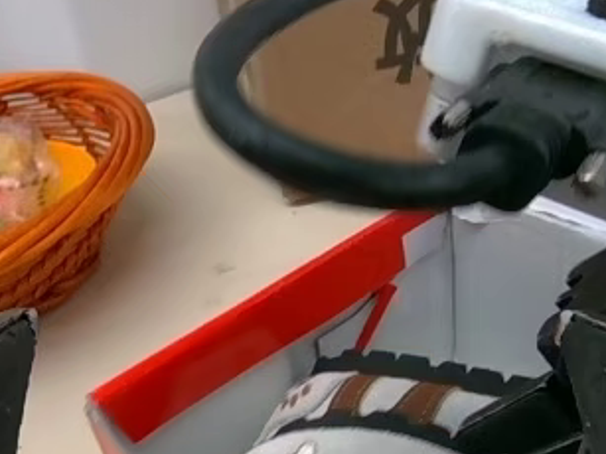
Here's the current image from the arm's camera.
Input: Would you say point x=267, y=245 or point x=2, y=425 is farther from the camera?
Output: point x=267, y=245
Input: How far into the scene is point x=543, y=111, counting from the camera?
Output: 4.2 inches
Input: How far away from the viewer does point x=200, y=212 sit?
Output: 18.2 inches
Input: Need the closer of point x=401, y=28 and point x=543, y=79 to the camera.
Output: point x=543, y=79
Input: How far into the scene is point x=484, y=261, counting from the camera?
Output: 11.1 inches
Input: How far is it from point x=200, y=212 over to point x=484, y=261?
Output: 8.7 inches
